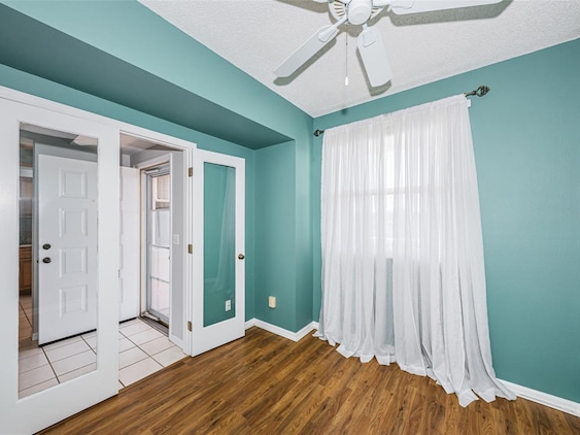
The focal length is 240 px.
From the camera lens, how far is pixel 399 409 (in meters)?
1.86

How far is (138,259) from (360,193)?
332 cm

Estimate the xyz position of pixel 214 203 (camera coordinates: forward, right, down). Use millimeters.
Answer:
(2847, -899, -167)

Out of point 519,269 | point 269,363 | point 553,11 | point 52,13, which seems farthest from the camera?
point 269,363

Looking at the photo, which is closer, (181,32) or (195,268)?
(181,32)

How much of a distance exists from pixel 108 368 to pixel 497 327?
3255 mm

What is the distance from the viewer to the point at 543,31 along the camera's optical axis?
5.79 feet

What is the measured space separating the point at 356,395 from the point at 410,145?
233 cm

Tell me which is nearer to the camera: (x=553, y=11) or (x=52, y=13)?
(x=52, y=13)

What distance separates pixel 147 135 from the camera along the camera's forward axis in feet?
7.20

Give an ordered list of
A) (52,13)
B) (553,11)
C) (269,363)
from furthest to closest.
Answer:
(269,363) > (553,11) > (52,13)

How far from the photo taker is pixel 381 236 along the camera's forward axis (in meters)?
2.54

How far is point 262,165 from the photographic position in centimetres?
331

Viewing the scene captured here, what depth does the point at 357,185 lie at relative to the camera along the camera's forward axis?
2737 millimetres

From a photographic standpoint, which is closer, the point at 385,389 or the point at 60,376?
the point at 60,376

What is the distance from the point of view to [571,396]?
1.84m

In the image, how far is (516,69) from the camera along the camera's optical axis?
2.03 meters

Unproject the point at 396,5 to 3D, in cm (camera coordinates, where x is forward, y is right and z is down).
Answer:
(113, 49, -99)

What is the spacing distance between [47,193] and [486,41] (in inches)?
138

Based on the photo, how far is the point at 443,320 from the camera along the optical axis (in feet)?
7.19

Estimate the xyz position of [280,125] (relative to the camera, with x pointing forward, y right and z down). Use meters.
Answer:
(2.66, -0.11, -1.02)

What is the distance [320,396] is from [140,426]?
4.39ft

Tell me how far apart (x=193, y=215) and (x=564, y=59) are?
344 cm
